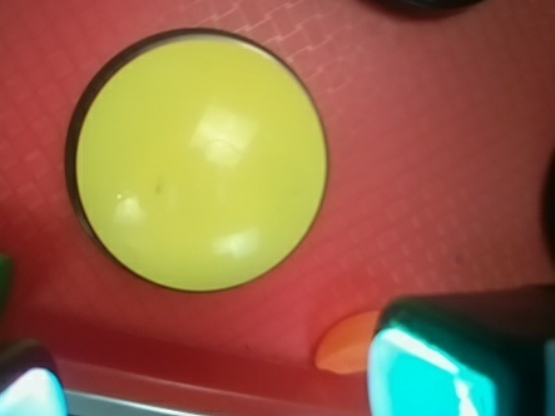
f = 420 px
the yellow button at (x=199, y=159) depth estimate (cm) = 11
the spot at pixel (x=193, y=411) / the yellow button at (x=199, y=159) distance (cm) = 9
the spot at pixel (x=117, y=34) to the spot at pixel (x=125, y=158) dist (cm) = 5
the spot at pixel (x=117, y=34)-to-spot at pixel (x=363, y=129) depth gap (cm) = 3
